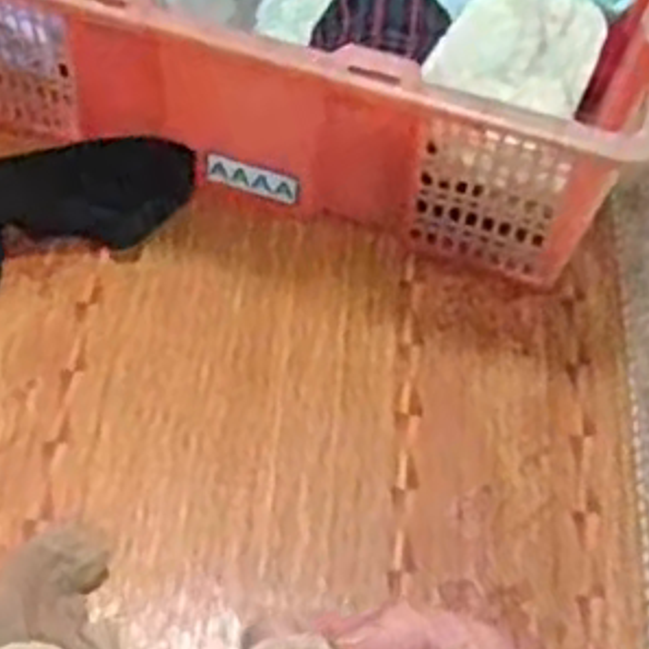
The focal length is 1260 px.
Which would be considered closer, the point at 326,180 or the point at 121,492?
the point at 121,492

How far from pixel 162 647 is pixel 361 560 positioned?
0.116 metres

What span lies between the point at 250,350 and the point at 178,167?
0.464ft

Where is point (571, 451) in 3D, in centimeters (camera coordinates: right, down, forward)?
(13.9, 7.1, 72.4)

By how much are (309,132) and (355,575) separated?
0.841ft

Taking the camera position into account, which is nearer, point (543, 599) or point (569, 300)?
point (543, 599)

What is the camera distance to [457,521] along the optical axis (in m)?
0.691

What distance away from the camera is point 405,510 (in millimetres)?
694

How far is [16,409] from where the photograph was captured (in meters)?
0.706

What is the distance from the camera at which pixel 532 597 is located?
2.217 feet

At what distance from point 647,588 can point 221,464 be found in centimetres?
23.8

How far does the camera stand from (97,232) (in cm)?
77.8

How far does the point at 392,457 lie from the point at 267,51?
0.771 feet

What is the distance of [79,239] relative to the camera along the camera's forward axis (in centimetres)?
77.3

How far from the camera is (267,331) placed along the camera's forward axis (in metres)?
0.757

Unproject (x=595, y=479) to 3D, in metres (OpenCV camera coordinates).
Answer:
(0.150, 0.086, 0.717)

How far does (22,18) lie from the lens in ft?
2.407

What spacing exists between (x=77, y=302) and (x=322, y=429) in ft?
0.550

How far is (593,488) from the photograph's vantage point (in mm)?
714

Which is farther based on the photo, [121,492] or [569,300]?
[569,300]

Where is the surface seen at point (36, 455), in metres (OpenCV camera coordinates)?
(-0.161, 0.073, 0.691)
